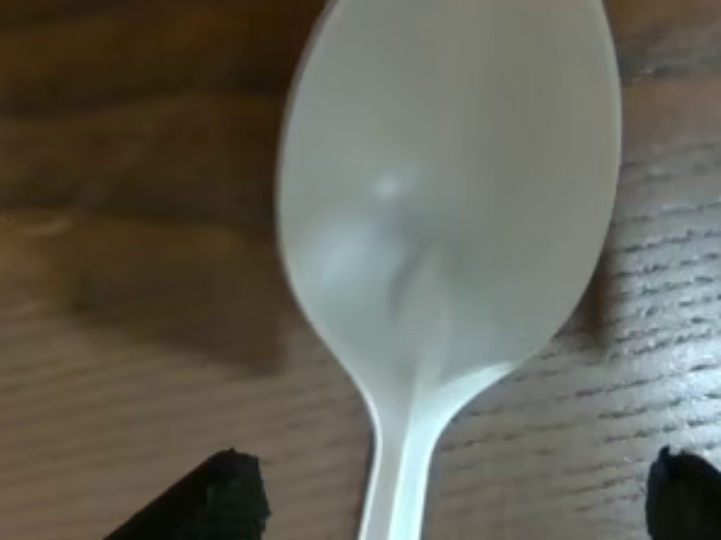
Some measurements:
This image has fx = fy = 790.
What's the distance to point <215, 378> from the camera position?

Looks like 115 mm.

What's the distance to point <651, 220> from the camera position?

Looks like 97 mm.

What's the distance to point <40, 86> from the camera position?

Looks like 99 mm.

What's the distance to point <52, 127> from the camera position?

Looks like 101 mm.

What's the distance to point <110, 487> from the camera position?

Looks like 127 mm.

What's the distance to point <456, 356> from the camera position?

Looks like 103 mm.

